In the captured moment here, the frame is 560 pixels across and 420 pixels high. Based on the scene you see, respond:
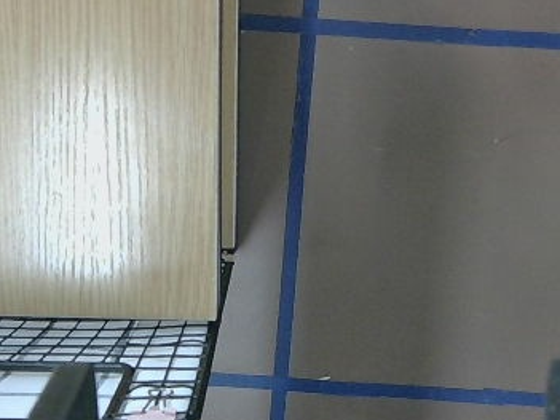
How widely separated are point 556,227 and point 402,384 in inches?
5.68

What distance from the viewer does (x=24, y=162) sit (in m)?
0.39

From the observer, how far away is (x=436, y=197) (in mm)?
484

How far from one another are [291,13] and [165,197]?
5.89 inches

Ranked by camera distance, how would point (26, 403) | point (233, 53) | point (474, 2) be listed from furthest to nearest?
1. point (474, 2)
2. point (233, 53)
3. point (26, 403)

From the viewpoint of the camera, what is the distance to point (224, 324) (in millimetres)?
490

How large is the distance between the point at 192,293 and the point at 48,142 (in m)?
0.11

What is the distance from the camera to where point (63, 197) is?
0.40 metres

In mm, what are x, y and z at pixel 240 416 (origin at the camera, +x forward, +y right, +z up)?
(500, -27, -139)

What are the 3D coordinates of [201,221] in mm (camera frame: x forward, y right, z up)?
(408, -43, -6)

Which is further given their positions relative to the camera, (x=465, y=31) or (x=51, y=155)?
(x=465, y=31)

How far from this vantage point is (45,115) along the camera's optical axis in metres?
0.39

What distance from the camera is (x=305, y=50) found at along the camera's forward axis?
46.8 centimetres

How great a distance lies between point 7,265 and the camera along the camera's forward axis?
0.40 meters

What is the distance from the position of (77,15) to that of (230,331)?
225 millimetres

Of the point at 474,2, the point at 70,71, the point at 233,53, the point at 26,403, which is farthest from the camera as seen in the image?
the point at 474,2

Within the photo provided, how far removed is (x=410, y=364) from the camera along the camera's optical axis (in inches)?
19.61

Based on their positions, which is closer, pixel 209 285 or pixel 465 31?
pixel 209 285

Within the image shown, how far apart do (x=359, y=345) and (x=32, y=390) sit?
0.740 feet

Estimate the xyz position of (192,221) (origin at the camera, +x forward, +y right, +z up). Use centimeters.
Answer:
(40.7, -4.9, -0.6)

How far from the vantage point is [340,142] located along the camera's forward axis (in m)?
0.48

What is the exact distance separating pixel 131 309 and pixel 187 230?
55 mm

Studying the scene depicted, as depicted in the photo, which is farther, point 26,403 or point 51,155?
point 51,155
